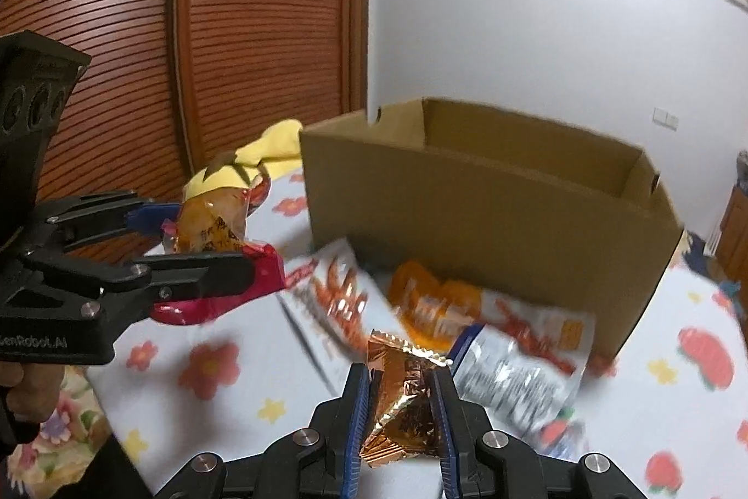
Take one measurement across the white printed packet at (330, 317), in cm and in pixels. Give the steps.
Physical size ≈ 6.6 cm
Endpoints: (301, 335), (380, 290)
Size in pixels = √((380 - 301)² + (335 - 290)²) = 91 px
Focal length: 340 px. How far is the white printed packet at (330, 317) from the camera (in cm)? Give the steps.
Depth = focal length · physical size / size in pixels = 340 · 6.6 / 91 = 24.7 cm
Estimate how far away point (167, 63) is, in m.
0.538
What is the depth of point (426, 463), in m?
0.167
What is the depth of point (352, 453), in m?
0.073
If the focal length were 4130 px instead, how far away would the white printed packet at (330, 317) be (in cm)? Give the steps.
Depth = focal length · physical size / size in pixels = 4130 · 6.6 / 91 = 299.5 cm
